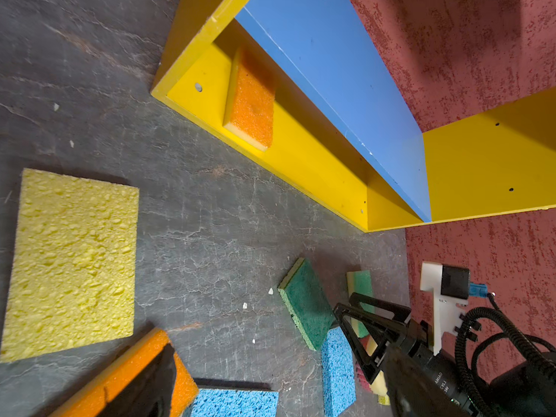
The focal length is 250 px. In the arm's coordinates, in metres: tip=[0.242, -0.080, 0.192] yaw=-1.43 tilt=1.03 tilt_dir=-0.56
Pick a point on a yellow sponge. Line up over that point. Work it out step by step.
Yellow sponge: at (70, 303)
Going straight down, the gripper lands at: (124, 321)
Gap right in the picture ~ -0.037 m
Gap up in the picture ~ 0.014 m
Picture right, in the arm's axes = (cos(yaw), sin(yaw)) = (cos(-1.43), sin(-1.43)) = (0.140, -0.990)
Picture up, in the arm's axes = (-sin(yaw), cos(yaw)) = (0.990, 0.140)
Move = gap right * picture right + gap up * picture up = -0.037 * (0.140, -0.990) + 0.014 * (0.990, 0.140) = (0.009, 0.039) m
Target = tip + move = (0.242, -0.080) + (0.009, 0.039) = (0.251, -0.041) m
Distance to move = sqrt(0.009**2 + 0.039**2) = 0.040 m
Lined up before the move (within 0.02 m)? 0.040 >= 0.02, so no
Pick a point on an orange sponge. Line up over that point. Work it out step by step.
Orange sponge: at (251, 88)
Going straight down, the gripper lands at: (124, 321)
Gap right in the picture ~ 0.111 m
Gap up in the picture ~ 0.266 m
Picture right, in the arm's axes = (cos(yaw), sin(yaw)) = (cos(-1.43), sin(-1.43)) = (0.140, -0.990)
Picture up, in the arm's axes = (-sin(yaw), cos(yaw)) = (0.990, 0.140)
Move = gap right * picture right + gap up * picture up = 0.111 * (0.140, -0.990) + 0.266 * (0.990, 0.140) = (0.279, -0.073) m
Target = tip + move = (0.242, -0.080) + (0.279, -0.073) = (0.521, -0.153) m
Distance to move = sqrt(0.279**2 + (-0.073)**2) = 0.288 m
Lined up before the move (within 0.02 m)? 0.288 >= 0.02, so no
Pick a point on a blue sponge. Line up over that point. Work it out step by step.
Blue sponge: at (338, 368)
Going straight down, the gripper lands at: (124, 321)
Gap right in the picture ~ 0.329 m
Gap up in the picture ~ -0.098 m
Picture right, in the arm's axes = (cos(yaw), sin(yaw)) = (cos(-1.43), sin(-1.43)) = (0.140, -0.990)
Picture up, in the arm's axes = (-sin(yaw), cos(yaw)) = (0.990, 0.140)
Move = gap right * picture right + gap up * picture up = 0.329 * (0.140, -0.990) + (-0.098) * (0.990, 0.140) = (-0.051, -0.339) m
Target = tip + move = (0.242, -0.080) + (-0.051, -0.339) = (0.191, -0.419) m
Distance to move = sqrt((-0.051)**2 + (-0.339)**2) = 0.343 m
Lined up before the move (within 0.02 m)? 0.343 >= 0.02, so no
